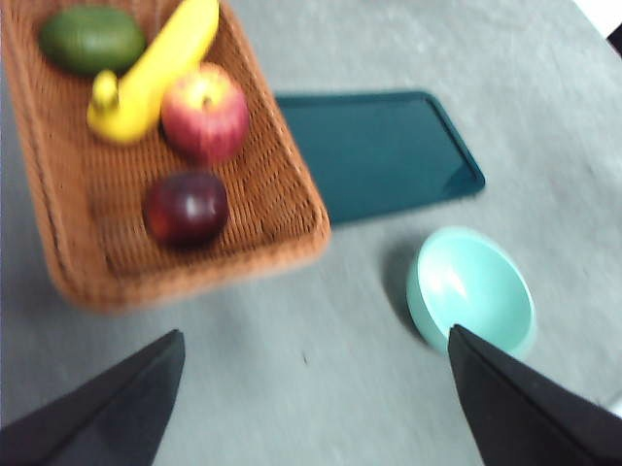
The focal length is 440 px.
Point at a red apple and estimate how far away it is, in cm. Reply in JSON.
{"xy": [205, 114], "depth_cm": 35.0}
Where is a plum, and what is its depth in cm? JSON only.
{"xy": [186, 208], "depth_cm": 31.9}
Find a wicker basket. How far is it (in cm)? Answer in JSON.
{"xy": [68, 223], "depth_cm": 28.7}
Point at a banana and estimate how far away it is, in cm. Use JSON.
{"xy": [156, 73], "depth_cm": 36.9}
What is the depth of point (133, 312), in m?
0.330
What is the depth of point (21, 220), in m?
0.332
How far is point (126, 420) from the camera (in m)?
0.092
